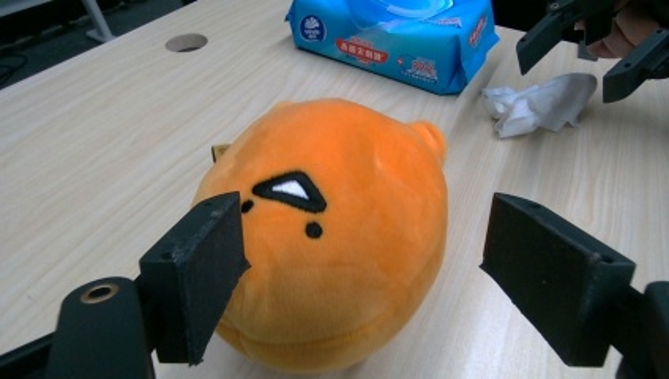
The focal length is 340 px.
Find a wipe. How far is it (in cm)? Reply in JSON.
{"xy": [546, 106], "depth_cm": 29.6}
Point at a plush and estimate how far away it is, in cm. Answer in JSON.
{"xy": [333, 171], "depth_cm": 13.0}
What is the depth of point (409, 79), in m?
0.349
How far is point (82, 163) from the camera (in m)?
0.278
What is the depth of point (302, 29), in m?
0.378
